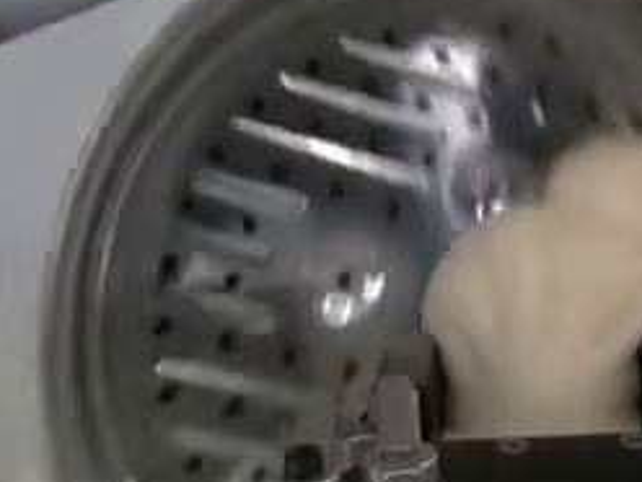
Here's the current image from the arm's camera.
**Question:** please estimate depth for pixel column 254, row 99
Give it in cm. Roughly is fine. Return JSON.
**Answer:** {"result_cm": 35}

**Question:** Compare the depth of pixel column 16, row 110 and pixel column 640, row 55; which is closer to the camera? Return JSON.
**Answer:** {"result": "pixel column 640, row 55"}

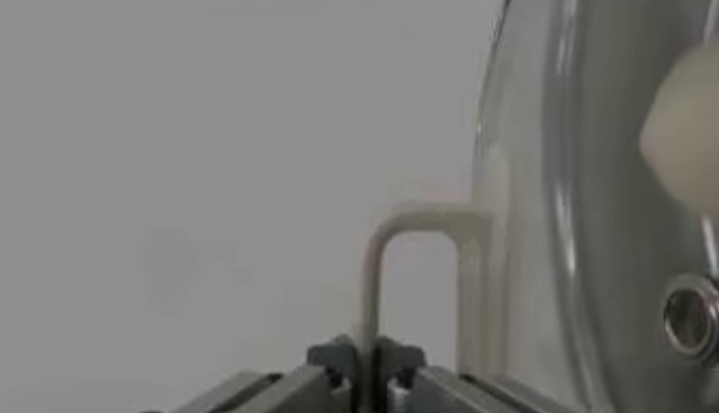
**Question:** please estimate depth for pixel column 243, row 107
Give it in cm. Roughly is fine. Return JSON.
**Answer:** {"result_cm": 51}

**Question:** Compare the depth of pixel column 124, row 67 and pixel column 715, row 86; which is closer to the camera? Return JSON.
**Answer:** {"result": "pixel column 715, row 86"}

